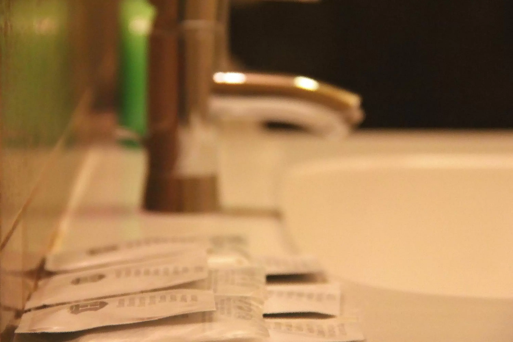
Operator: What is the distance between the camera and the soap packet wrapper at pixel (116, 310)?
Robot: About 39.0 cm
Operator: If you measured the soap packet wrapper at pixel (116, 310) with a tape, what would you get along its longest side?
Robot: About 8.5 cm
